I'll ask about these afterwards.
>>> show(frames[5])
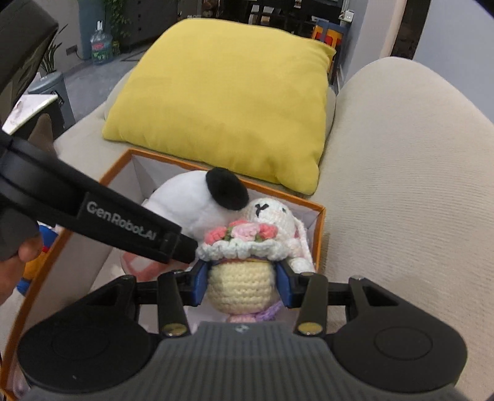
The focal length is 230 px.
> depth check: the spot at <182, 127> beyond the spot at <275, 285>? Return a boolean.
true
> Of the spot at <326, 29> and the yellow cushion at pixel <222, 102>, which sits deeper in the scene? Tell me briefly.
the spot at <326, 29>
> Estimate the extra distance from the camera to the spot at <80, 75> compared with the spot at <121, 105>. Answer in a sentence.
It's 1.758m farther away.
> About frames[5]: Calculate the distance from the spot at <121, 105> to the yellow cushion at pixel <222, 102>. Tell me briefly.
Just about 0.223m.
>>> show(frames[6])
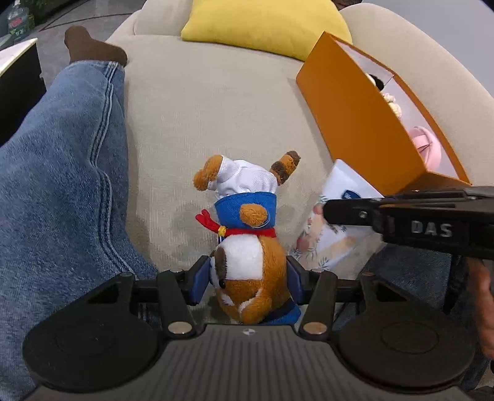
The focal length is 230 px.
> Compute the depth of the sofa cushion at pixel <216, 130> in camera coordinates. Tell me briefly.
0.262m.
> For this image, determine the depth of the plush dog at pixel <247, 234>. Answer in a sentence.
I'd estimate 0.135m.
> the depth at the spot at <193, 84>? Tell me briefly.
Somewhere near 0.298m.
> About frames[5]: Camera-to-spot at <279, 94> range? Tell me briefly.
0.367m from the camera.
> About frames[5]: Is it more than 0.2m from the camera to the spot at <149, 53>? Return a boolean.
true
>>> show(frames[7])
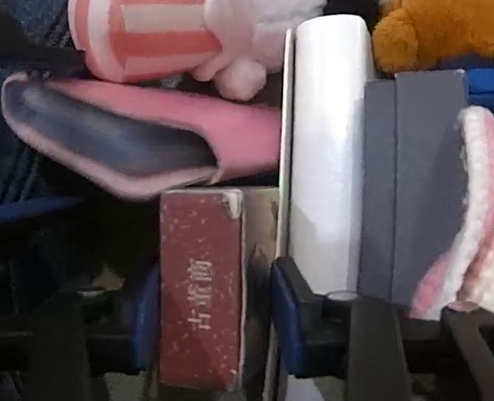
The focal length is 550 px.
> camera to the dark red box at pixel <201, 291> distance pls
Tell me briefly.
Close to 0.122m.
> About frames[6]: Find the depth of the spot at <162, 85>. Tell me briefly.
Approximately 0.281m.
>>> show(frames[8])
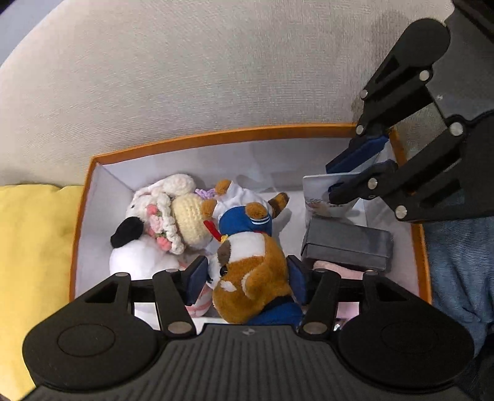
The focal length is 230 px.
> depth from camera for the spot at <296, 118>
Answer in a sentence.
Its depth is about 0.183m.
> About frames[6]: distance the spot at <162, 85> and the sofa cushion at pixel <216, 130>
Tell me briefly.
roughly 0.120m
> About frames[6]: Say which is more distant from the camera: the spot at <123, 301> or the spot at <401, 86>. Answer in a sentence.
The spot at <401, 86> is deeper.
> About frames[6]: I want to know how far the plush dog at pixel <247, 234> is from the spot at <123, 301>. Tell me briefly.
Roughly 0.082m.
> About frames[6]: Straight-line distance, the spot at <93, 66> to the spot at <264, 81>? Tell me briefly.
0.269m or so.
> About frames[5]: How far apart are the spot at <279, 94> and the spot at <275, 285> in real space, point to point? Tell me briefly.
About 0.351m apart.
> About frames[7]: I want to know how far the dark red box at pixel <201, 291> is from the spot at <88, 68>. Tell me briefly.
Looks like 0.103m.
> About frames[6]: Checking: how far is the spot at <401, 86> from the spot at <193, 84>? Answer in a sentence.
It's about 0.399m.
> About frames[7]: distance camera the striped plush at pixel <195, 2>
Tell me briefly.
Approximately 0.180m.
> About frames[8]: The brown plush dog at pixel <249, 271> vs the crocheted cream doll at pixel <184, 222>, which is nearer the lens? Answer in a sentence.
I'd say the brown plush dog.
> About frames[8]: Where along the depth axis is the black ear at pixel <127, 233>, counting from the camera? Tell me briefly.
0.175m from the camera.
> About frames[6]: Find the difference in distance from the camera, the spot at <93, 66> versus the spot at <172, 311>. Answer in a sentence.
Depth difference is 0.144m.
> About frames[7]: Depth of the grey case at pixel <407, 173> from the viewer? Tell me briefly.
About 0.150m from the camera.
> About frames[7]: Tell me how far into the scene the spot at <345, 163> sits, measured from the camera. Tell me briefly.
Depth: 0.167m.
